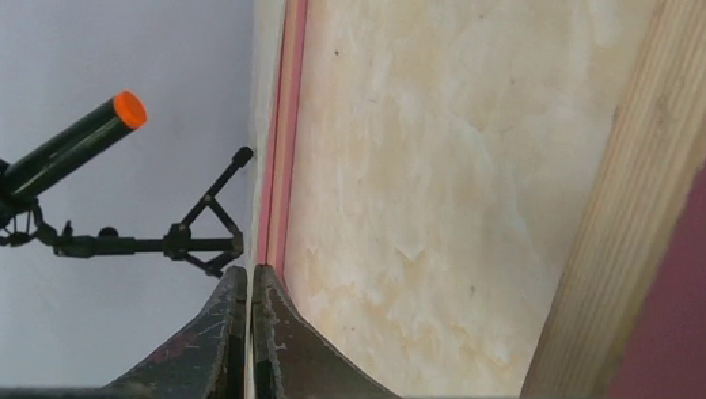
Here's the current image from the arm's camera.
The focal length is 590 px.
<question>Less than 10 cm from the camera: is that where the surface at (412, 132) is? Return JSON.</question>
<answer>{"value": false}</answer>
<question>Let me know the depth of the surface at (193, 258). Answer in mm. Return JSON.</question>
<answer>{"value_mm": 587}</answer>
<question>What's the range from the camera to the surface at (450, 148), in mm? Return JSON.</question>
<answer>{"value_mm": 177}</answer>
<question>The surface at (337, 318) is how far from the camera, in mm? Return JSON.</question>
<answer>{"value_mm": 295}</answer>
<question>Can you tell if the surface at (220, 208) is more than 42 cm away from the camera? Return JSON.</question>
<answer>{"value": true}</answer>
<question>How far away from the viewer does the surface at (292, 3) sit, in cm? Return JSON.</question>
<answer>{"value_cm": 36.6}</answer>
